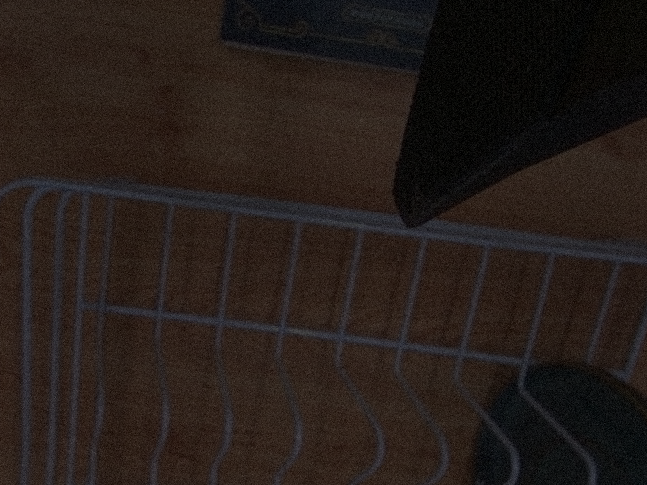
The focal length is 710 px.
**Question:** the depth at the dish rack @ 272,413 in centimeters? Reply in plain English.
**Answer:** 39.1cm, roughly.

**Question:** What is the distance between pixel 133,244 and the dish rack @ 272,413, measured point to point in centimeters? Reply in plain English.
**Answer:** The distance is about 12.2cm.

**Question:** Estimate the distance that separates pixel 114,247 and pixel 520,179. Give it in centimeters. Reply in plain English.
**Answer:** About 20.5cm, straight-line.

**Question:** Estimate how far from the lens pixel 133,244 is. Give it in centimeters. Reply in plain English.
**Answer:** 36.1cm.

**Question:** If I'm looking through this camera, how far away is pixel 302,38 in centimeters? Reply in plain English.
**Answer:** 32.1cm or so.

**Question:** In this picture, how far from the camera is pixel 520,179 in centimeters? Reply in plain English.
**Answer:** Its depth is about 36.9cm.

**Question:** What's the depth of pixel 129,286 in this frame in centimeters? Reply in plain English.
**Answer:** The depth is 36.6cm.

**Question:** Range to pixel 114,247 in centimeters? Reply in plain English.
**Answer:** Looks like 36.0cm.

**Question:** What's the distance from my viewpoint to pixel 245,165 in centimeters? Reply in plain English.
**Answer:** Maybe 35.5cm.

